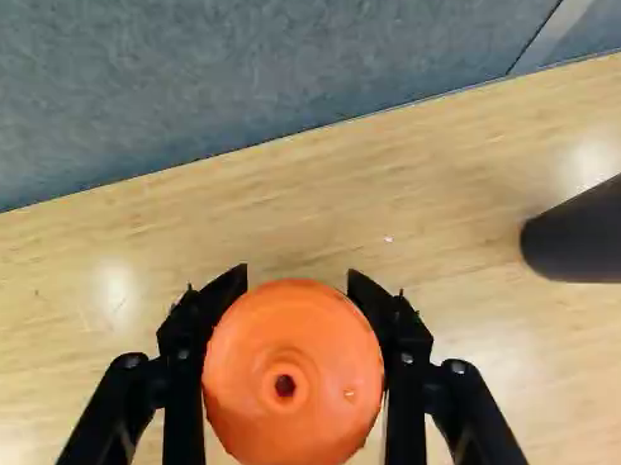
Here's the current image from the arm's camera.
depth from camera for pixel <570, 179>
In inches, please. Approximately 13.1 inches
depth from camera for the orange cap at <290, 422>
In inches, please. Approximately 4.1 inches
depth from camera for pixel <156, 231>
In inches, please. Approximately 13.8 inches
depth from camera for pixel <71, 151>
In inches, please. Approximately 12.8 inches
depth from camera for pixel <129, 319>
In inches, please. Approximately 13.0 inches
